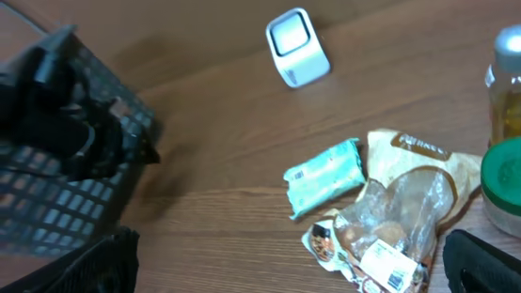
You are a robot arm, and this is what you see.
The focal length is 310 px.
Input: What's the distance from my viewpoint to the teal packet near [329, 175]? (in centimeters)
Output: The teal packet near [329, 175] has a depth from the camera of 41.0 centimeters.
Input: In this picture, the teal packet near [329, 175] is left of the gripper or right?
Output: Measured against the claw, the teal packet near [329, 175] lies right.
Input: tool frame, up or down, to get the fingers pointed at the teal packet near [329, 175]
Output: In the end effector's frame, pointing straight at the teal packet near [329, 175] requires the gripper to move down.
